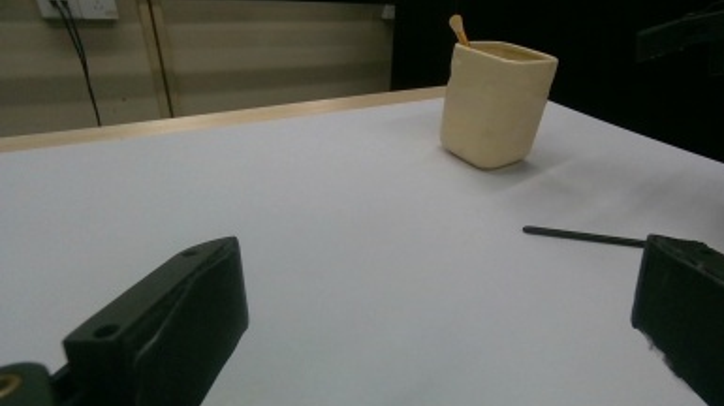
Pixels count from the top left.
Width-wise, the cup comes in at 96 mm.
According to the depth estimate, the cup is 364 mm from the camera.
